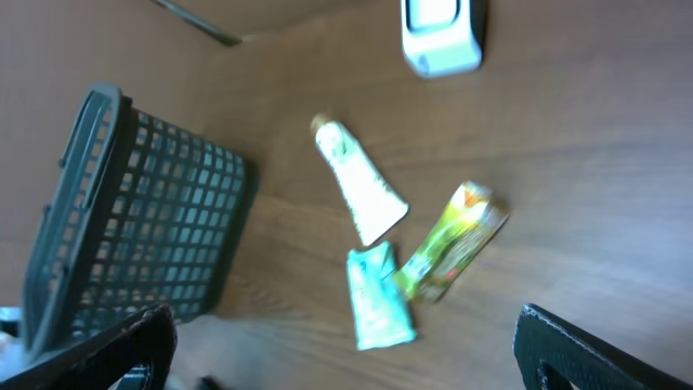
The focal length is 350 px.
Quick question, how long is the yellow-green Pokka packet near <474, 216> (inches)? Use a full sentence.

A ruler laid along the yellow-green Pokka packet near <474, 216> would read about 5.4 inches.

What depth would a depth sensor at the camera report for the teal wipes packet near <381, 312> (inches)? Use a full sentence.

From the look of it, the teal wipes packet near <381, 312> is 16.6 inches from the camera.

